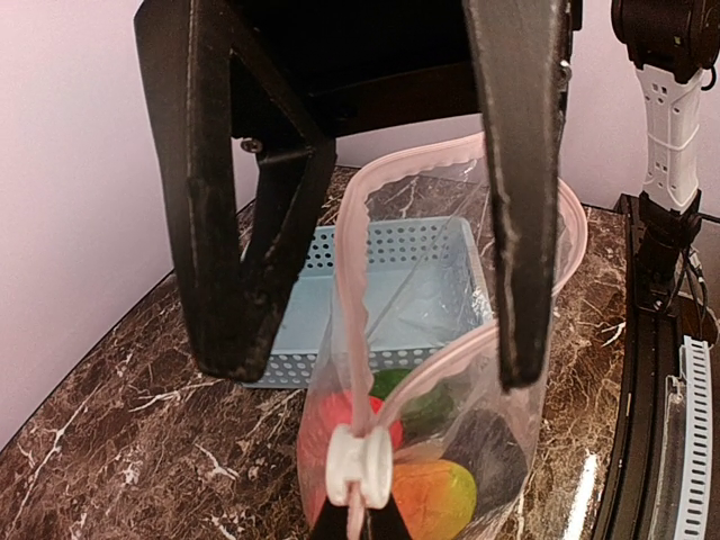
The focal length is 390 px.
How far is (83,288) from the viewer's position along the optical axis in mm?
525

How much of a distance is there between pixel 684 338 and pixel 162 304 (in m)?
0.77

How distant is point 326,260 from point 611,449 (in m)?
0.43

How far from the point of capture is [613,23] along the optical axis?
23.7 cm

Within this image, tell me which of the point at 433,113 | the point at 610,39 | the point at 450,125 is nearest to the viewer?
the point at 433,113

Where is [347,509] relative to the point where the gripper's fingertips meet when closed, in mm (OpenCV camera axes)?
(-3, -6, -25)

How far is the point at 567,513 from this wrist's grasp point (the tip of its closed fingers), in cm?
30.9

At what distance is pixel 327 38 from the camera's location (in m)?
0.09

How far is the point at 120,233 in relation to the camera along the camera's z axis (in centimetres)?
56.9

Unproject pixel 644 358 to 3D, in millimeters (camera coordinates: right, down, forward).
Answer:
(349, 103, 359)

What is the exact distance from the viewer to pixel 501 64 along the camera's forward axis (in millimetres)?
37

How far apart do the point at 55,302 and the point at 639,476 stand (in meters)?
0.79

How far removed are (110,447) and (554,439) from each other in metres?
0.51

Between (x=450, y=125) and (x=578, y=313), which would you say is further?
(x=450, y=125)

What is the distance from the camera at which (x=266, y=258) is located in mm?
76

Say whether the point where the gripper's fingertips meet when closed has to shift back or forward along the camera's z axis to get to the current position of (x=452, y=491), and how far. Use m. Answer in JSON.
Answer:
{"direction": "forward", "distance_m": 0.042}

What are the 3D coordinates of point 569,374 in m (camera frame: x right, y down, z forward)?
(0.246, 0.115, 0.374)

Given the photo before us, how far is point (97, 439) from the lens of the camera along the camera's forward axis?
39.8cm

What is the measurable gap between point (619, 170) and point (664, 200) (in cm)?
29.8

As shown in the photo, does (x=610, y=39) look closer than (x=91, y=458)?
No

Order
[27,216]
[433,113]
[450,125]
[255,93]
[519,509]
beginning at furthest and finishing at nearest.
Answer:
[450,125] → [27,216] → [519,509] → [433,113] → [255,93]

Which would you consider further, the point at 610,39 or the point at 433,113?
the point at 610,39

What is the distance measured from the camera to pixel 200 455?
1.232 feet

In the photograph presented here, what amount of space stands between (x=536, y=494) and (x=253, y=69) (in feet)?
1.25

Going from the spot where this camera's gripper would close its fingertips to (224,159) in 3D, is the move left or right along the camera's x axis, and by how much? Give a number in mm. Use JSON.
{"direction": "left", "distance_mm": 24}

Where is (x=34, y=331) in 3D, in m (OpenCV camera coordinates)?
(-0.492, 0.093, 0.455)

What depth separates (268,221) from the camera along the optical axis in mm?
84
